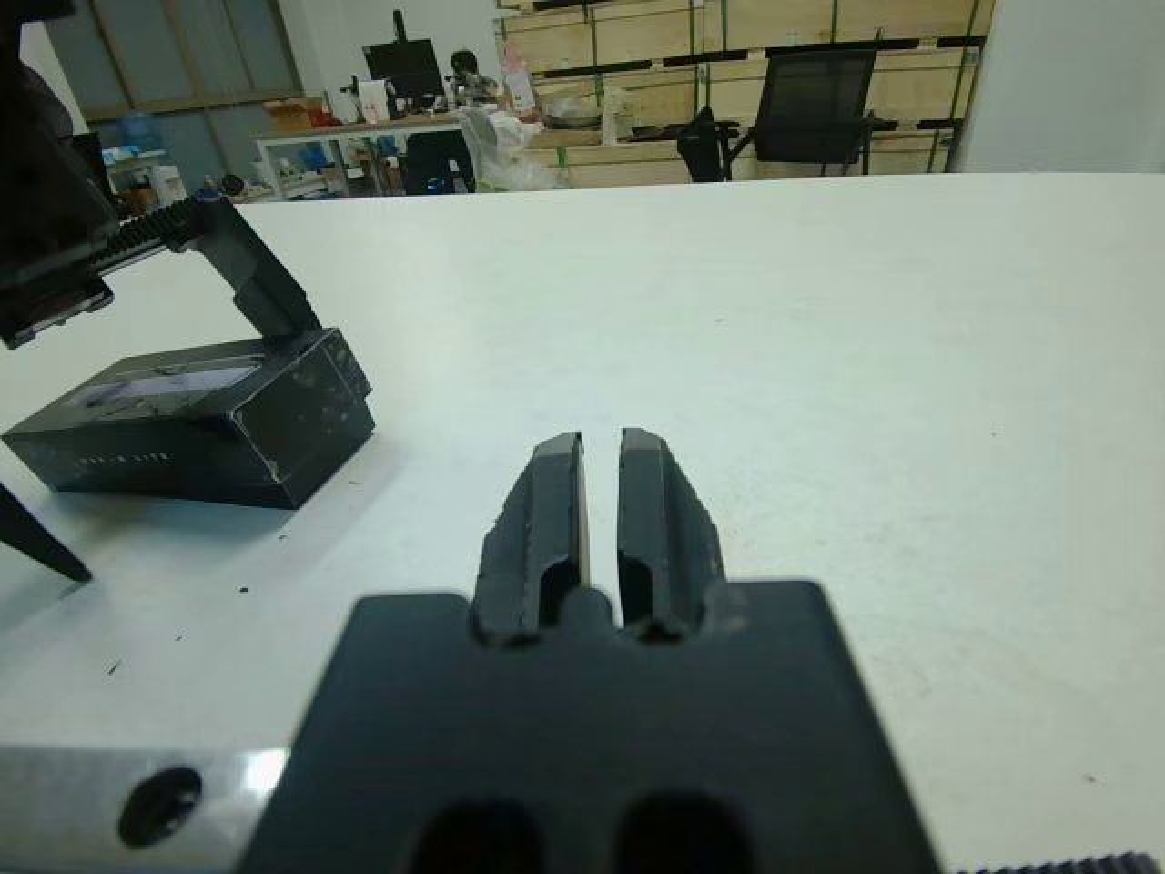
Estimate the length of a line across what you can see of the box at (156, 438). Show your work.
Real size ≈ 12.1 cm
Edges: (23, 457), (367, 410)
Size in pixels = √((367 - 23)² + (457 - 410)²) = 347 px
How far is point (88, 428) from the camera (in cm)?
17.2
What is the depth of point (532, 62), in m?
2.787
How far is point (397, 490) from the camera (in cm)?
17.7
